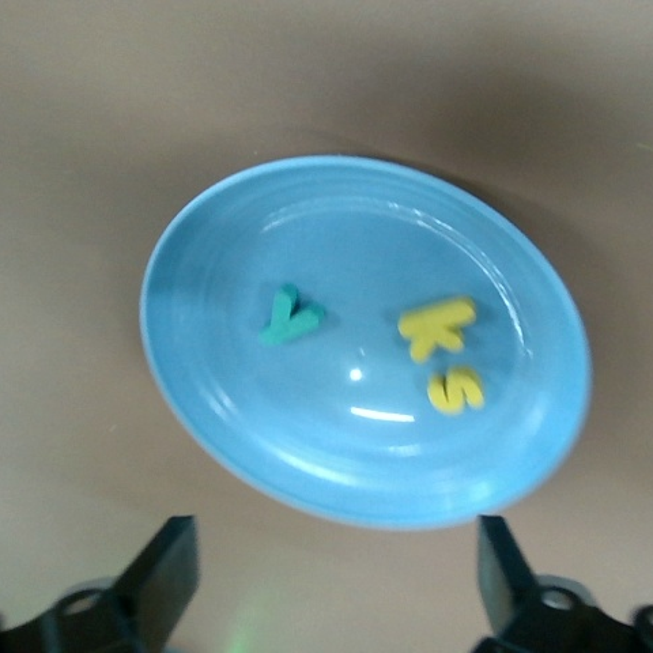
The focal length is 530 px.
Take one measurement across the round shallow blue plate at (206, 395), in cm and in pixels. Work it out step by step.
Actual size ≈ 19.2 cm
Edges: (151, 257), (578, 428)
Size in pixels = √((578 − 151)² + (428 − 257)²) = 460 px
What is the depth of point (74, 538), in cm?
41.6
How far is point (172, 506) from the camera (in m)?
0.36
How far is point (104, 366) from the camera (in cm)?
29.9
